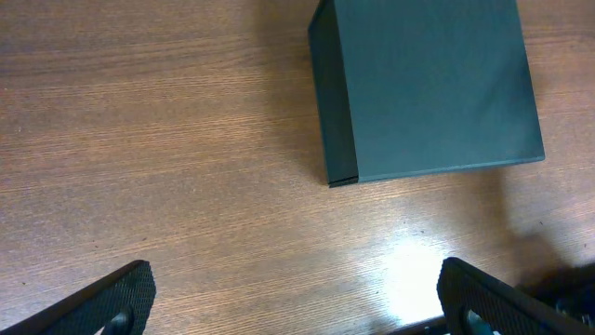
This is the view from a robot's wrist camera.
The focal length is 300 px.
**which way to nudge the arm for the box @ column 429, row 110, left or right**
Right.

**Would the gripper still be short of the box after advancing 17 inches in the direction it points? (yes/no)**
No.

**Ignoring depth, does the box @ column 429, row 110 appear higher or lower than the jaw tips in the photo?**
Higher.

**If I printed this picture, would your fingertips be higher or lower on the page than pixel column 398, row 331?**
Higher.

